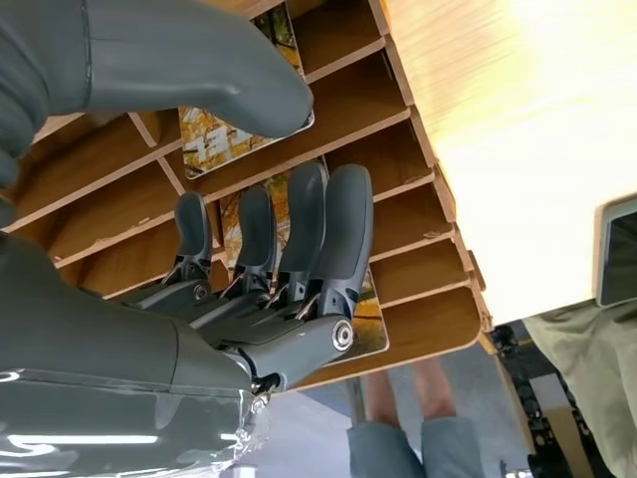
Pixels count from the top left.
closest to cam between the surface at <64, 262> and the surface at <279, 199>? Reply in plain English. Pretty sure it's the surface at <279, 199>.
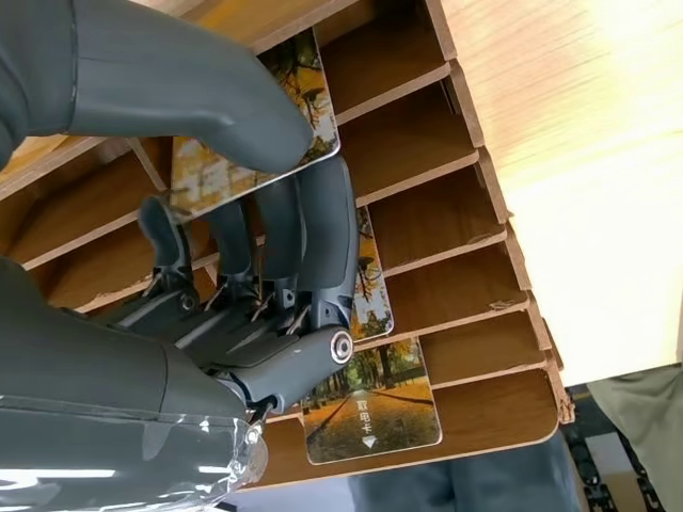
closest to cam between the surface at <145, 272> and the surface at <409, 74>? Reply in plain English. Pretty sure it's the surface at <409, 74>.
